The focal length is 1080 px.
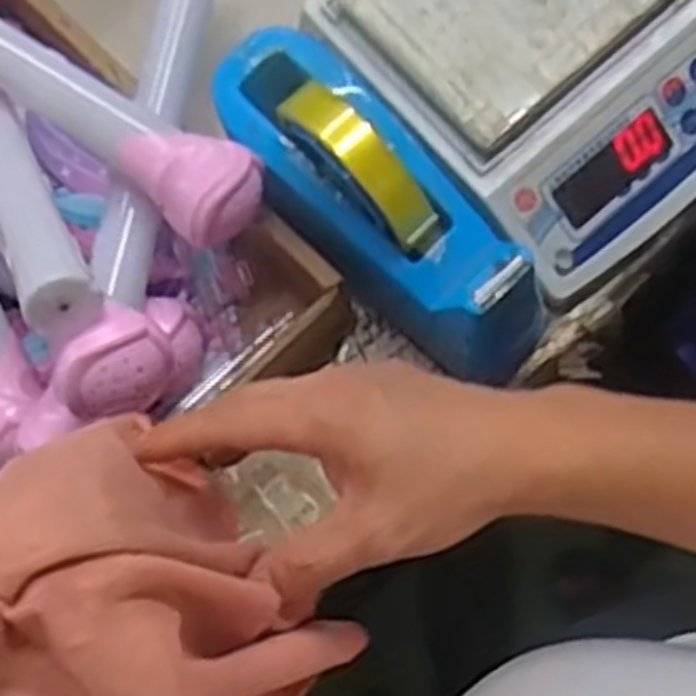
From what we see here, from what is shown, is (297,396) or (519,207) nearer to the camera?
(297,396)

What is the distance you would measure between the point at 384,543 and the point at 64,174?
36.3 cm

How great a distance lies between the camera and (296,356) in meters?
0.589

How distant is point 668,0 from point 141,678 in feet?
1.482

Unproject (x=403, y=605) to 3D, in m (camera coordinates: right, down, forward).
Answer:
(0.067, 0.309, 1.278)

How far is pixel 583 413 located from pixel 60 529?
183 millimetres

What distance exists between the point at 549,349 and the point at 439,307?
9.3 cm

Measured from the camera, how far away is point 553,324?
2.006 ft

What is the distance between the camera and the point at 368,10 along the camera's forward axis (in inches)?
23.16

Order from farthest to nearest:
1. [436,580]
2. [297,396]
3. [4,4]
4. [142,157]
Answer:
1. [436,580]
2. [4,4]
3. [142,157]
4. [297,396]

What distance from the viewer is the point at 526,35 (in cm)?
57.3

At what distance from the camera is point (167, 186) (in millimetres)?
536

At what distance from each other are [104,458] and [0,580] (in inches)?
2.54

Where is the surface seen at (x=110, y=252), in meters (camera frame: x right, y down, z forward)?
(-0.120, -0.048, 0.558)

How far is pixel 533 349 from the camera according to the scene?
1.985ft

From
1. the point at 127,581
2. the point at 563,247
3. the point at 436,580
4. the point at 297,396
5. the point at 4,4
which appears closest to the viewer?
the point at 127,581

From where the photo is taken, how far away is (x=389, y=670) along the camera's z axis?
1276 millimetres

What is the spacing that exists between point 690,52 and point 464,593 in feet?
2.701

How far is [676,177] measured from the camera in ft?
1.979

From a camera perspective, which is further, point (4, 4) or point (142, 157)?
point (4, 4)

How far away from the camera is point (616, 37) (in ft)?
1.874

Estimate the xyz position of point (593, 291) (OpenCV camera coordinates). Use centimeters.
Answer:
(14.1, -3.2, 61.4)
